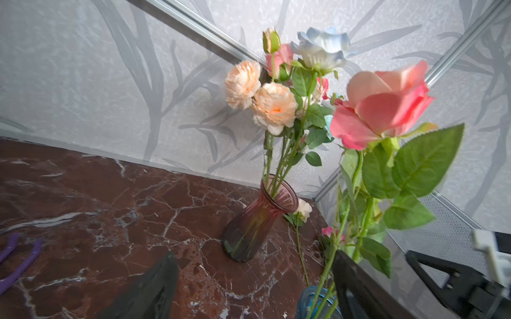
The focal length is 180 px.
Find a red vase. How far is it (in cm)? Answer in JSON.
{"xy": [245, 231], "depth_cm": 43.0}
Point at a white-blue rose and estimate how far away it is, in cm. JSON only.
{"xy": [322, 47], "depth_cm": 25.0}
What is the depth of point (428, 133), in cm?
14.2
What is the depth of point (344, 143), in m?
0.17
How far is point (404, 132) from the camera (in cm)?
15.2
